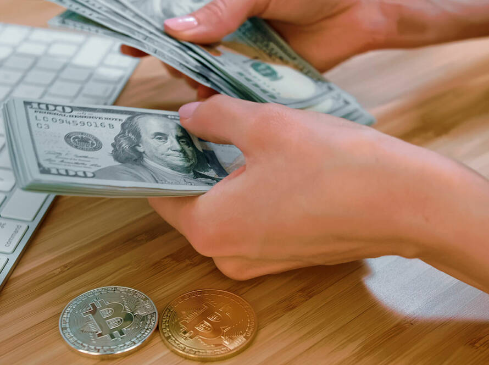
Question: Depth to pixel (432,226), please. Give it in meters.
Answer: 0.312 meters.

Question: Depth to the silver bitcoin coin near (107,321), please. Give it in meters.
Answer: 0.315 meters.

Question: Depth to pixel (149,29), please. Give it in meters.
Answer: 0.431 meters.

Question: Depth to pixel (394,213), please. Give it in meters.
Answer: 0.313 meters.

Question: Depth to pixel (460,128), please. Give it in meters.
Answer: 0.447 meters.

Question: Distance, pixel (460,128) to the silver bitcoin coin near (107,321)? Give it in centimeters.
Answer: 23.8 centimeters.

